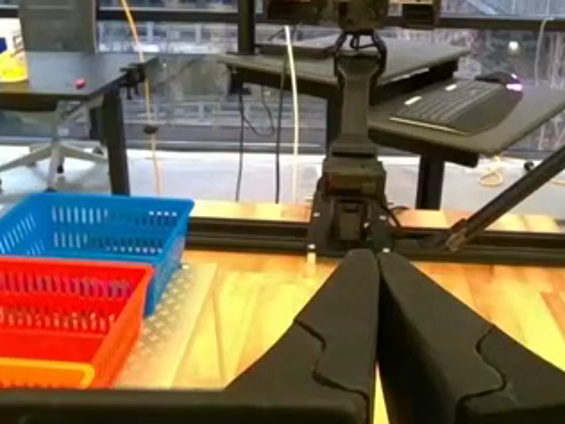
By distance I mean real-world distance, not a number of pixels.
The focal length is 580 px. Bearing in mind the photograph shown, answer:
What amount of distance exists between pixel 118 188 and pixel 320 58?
1.191 m

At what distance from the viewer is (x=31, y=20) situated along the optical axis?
216.2 centimetres

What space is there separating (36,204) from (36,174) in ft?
7.267

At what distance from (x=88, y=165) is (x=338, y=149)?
1.953 m

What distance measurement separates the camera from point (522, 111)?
903 mm

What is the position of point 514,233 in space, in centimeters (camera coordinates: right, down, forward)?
(33.2, 3.1, 81.4)

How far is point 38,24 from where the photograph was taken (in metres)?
2.164

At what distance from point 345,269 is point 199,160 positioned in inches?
96.97

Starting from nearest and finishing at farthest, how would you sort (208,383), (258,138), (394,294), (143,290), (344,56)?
(394,294) < (143,290) < (208,383) < (344,56) < (258,138)

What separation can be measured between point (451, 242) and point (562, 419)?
0.779 metres

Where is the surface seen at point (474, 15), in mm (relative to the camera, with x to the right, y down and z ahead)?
(859, -877, 2485)

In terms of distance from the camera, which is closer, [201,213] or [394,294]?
[394,294]

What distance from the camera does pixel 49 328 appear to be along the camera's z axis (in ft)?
1.523

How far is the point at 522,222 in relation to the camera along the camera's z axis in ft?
2.761

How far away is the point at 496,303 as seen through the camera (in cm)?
69.1

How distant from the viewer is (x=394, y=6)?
58.1cm

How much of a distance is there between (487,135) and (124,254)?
525 millimetres

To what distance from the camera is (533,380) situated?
0.201 feet

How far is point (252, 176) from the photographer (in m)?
2.400

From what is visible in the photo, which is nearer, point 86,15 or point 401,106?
point 401,106

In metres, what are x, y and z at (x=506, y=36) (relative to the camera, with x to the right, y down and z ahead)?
(1.012, -0.789, 2.505)

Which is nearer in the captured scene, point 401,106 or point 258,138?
point 401,106

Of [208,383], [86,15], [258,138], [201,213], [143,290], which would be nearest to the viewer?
[143,290]
